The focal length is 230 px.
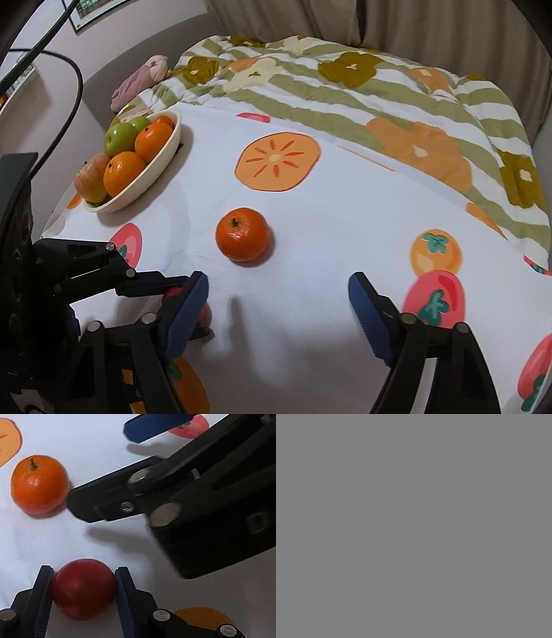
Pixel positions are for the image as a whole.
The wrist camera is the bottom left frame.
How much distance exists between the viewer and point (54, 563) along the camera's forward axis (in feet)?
0.41

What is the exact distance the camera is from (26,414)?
0.605 ft

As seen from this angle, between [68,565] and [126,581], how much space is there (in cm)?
3.0

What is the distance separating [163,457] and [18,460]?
11.7 centimetres

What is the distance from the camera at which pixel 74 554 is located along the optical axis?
0.430 ft

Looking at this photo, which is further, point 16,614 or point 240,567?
point 240,567

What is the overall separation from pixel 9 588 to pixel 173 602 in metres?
0.10

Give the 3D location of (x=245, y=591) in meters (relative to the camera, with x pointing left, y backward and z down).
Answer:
(-0.075, -0.137, 0.043)

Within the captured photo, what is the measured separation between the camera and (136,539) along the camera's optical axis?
142 millimetres

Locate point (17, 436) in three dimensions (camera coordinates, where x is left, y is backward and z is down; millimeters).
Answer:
(104, -169, -81)

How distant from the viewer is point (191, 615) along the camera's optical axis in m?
0.13

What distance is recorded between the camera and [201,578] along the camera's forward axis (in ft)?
0.45

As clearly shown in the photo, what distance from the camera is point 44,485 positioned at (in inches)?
4.84

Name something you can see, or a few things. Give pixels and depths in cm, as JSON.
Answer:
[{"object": "loose orange mandarin", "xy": [39, 485], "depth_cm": 12.1}, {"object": "red fruit", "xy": [84, 588], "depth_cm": 10.0}]

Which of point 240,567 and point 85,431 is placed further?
point 85,431

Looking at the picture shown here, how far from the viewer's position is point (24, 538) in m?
0.13

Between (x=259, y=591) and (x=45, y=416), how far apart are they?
23.3 centimetres

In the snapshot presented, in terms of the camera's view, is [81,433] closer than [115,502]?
No
